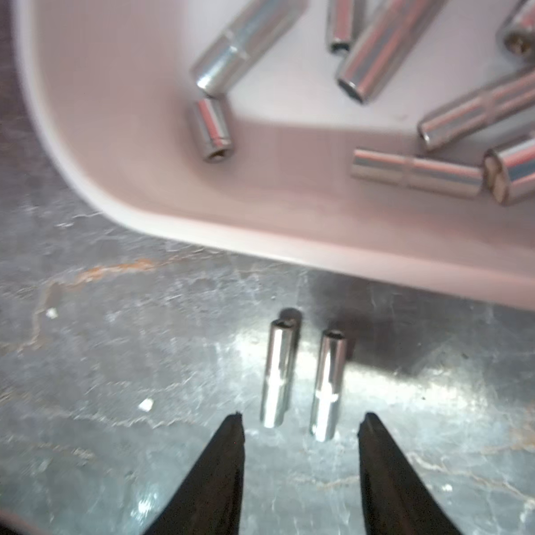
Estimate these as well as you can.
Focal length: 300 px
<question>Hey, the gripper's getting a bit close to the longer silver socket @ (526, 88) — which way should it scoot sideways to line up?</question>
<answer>right</answer>
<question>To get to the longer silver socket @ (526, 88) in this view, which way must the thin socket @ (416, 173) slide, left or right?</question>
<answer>right</answer>
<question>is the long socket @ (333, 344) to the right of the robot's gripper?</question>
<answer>Yep.</answer>
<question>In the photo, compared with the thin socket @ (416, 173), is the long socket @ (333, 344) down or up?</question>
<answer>down</answer>
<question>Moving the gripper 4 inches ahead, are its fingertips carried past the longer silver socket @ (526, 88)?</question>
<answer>Yep.</answer>
